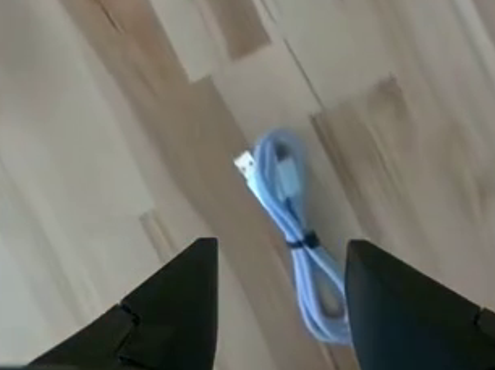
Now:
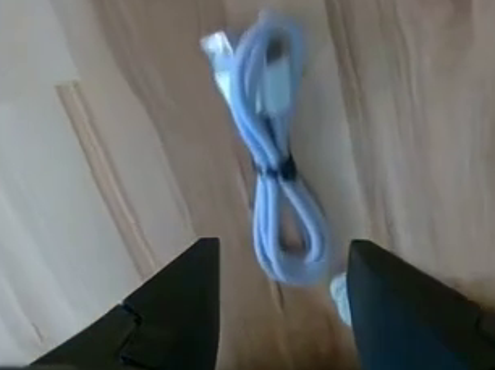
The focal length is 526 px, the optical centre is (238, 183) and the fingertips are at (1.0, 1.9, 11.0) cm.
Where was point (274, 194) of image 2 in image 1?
[306, 263]
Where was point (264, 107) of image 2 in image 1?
[283, 193]
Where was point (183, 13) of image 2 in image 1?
[219, 148]
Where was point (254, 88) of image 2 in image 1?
[273, 180]
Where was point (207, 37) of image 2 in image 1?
[238, 159]
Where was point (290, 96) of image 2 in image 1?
[300, 182]
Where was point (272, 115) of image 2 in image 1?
[290, 197]
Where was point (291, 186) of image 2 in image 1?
[317, 253]
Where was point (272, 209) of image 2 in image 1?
[308, 277]
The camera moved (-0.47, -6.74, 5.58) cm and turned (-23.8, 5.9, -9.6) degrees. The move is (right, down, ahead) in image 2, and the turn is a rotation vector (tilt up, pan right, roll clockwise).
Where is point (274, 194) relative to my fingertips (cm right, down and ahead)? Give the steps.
Same point in image 1: (306, 263)
Lens distortion: small
Without the rotation = (306, 263) rotated by (23.8, -5.9, 9.6) degrees = (256, 48)
Shift in y = 48 - 194 = -146 px
Pixels from centre = 48 - 183 = -135 px
Depth = (focal length * move down - pixels from centre * move ahead) / shift = (526 * (-6.74) - (-135) * 5.58) / (-146) = (-3545.24 - (-753.3)) / (-146) = -2791.94 / (-146) = 19.1 cm
Right of the camera = (x - centre x) * depth / focal length = (274 - 238) * 19.1 / 526 = 1.3 cm
Down from the camera = (y - centre y) * depth / focal length = (194 - 183) * 19.1 / 526 = 0.4 cm
From the fingertips = (right, down, depth) - fingertips = (1.3, 0.4, 19.1) - (1.0, 1.9, 11.0) = (0.3, -1.5, 8.1) cm
Would the fingertips close on that exact spot? no
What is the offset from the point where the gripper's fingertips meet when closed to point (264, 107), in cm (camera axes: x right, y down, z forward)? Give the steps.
Same point in image 1: (283, 193)
Lens distortion: small
Without the rotation = (283, 193) rotated by (23.8, -5.9, 9.6) degrees = (247, -32)
Shift in y = -32 - 107 = -139 px
Pixels from centre = -32 - 183 = -215 px
Depth = (focal length * move down - pixels from centre * move ahead) / shift = (526 * (-6.74) - (-215) * 5.58) / (-139) = (-3545.24 - (-1199.7)) / (-139) = -2345.54 / (-139) = 16.9 cm
Right of the camera = (x - centre x) * depth / focal length = (264 - 238) * 16.9 / 526 = 0.8 cm
Down from the camera = (y - centre y) * depth / focal length = (107 - 183) * 16.9 / 526 = -2.4 cm
From the fingertips = (right, down, depth) - fingertips = (0.8, -2.4, 16.9) - (1.0, 1.9, 11.0) = (-0.2, -4.3, 5.9) cm
Would the fingertips close on that exact spot? no
